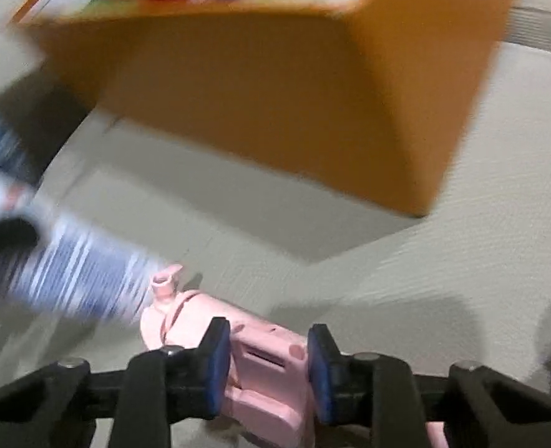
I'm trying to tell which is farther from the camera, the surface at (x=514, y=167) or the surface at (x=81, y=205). The surface at (x=81, y=205).
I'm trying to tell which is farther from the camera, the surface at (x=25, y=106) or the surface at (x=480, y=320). The surface at (x=25, y=106).
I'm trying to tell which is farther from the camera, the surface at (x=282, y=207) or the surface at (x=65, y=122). The surface at (x=65, y=122).
